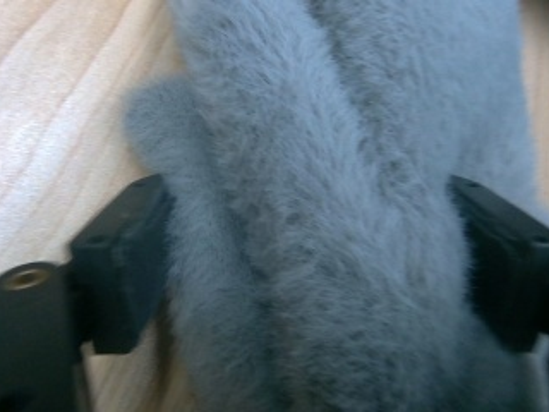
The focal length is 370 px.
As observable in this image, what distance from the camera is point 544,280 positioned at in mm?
69

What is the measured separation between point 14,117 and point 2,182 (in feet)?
0.063

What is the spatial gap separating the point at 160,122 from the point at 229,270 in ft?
0.140

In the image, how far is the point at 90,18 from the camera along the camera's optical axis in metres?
0.118

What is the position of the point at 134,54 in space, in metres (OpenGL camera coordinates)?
(-0.045, 0.049, -0.120)

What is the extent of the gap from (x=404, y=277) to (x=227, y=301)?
40mm

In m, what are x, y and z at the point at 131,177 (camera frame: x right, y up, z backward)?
(-0.038, 0.007, -0.098)

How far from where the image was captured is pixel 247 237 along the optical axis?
8.9 cm

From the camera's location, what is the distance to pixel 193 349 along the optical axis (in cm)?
8.4

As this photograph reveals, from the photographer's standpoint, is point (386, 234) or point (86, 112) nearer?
point (386, 234)

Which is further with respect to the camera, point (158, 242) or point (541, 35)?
point (541, 35)

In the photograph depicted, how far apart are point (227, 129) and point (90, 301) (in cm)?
4.8

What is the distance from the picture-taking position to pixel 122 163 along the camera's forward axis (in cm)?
10.3

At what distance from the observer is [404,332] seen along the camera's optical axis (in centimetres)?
7.9

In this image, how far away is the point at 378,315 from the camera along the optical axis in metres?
0.079

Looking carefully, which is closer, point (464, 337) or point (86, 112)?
point (464, 337)

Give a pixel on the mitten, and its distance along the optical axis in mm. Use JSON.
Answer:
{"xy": [342, 225], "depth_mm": 84}

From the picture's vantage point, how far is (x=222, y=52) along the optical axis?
9.1cm
